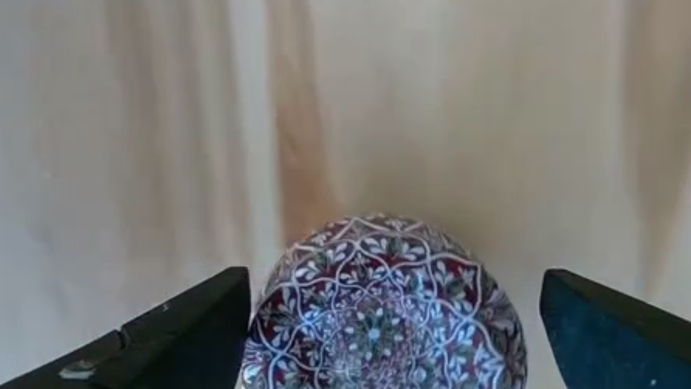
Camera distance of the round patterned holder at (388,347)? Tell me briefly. It's 3.9 inches away.
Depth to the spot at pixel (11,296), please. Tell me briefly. 5.5 inches.
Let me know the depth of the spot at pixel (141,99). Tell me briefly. Close to 5.2 inches.
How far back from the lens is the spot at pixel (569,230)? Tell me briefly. It's 5.6 inches away.
